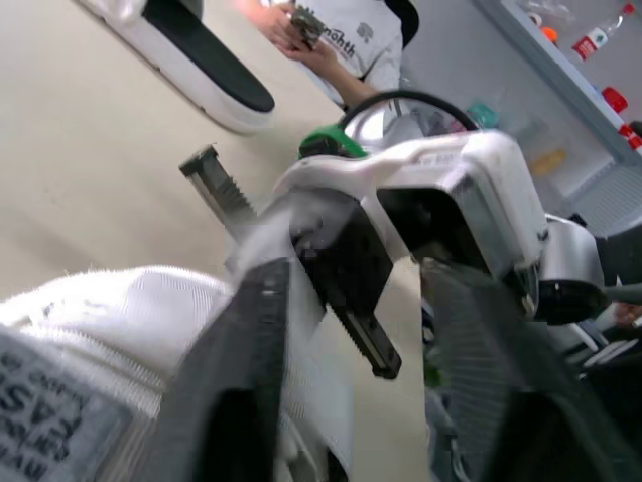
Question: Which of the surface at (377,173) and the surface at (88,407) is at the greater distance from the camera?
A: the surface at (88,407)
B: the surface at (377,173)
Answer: B

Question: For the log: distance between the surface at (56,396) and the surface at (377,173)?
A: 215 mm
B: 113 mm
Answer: B

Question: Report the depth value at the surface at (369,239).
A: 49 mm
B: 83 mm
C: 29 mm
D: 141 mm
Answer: D

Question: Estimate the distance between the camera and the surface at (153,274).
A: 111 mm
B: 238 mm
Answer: A

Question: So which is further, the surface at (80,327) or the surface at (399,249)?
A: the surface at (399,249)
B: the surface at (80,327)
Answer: A

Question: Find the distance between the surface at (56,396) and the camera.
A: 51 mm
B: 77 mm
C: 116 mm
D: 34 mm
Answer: B

